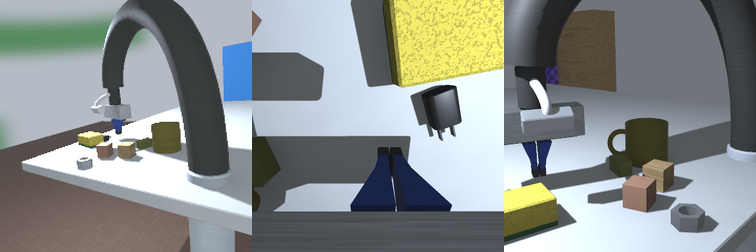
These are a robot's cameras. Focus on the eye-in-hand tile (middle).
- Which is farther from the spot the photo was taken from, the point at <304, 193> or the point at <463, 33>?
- the point at <304, 193>
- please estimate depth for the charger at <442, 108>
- ~10.1 centimetres
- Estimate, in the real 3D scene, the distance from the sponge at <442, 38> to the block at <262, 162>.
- ~19.5 centimetres
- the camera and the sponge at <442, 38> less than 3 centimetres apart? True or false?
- false
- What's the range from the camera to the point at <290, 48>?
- ~10.3 centimetres
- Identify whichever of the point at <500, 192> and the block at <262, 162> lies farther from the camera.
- the point at <500, 192>
